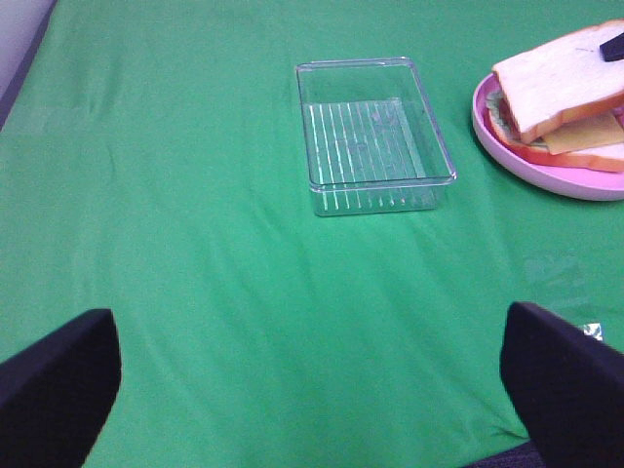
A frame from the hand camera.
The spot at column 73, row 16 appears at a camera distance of 68 cm.
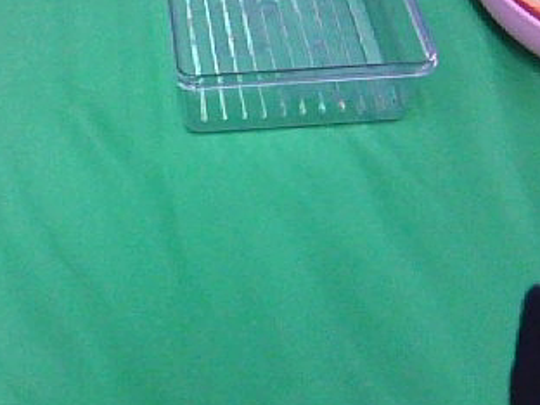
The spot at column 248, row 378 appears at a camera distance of 38 cm.
